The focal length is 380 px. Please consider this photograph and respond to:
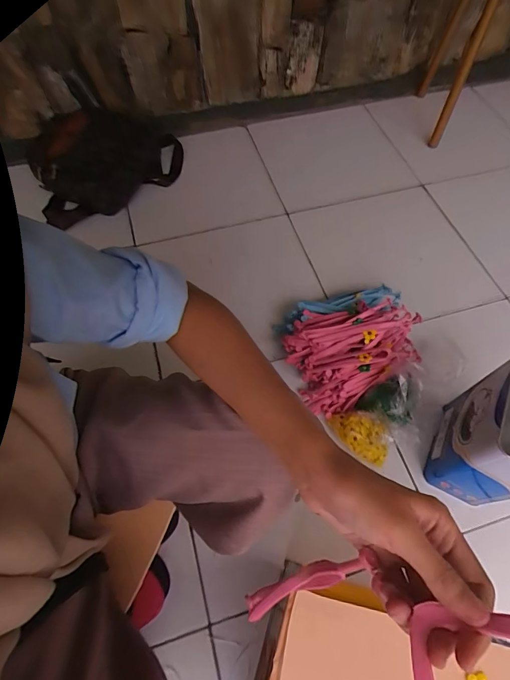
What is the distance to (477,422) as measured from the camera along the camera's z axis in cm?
56.6

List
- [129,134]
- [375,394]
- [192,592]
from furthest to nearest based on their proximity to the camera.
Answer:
[129,134], [375,394], [192,592]

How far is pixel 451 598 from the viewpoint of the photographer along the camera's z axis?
0.196 m

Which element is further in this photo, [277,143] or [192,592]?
[277,143]

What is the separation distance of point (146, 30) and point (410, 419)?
1016 mm

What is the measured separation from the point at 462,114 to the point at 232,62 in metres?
0.761

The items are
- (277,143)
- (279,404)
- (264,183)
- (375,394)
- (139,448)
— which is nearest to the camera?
(279,404)

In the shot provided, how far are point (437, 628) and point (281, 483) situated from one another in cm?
13.7

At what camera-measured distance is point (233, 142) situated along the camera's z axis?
3.509 ft

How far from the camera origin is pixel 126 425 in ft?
1.229

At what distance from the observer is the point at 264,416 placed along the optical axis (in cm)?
27.8

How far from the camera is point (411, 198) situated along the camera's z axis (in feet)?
3.209

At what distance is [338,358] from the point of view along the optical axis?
0.705 m

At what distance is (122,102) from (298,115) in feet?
1.600

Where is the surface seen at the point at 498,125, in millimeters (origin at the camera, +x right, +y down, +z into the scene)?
(725, -637, 1129)

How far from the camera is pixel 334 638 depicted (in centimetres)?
37.5

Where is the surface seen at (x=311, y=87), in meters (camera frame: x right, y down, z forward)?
(0.161, -0.716, 1.077)

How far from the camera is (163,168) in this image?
103.1 centimetres

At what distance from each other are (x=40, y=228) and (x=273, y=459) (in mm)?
235

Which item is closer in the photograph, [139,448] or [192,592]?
[139,448]

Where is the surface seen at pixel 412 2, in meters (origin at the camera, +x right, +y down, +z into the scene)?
(0.401, -0.861, 0.966)

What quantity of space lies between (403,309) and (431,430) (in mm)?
222

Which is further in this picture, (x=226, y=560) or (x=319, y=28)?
(x=319, y=28)
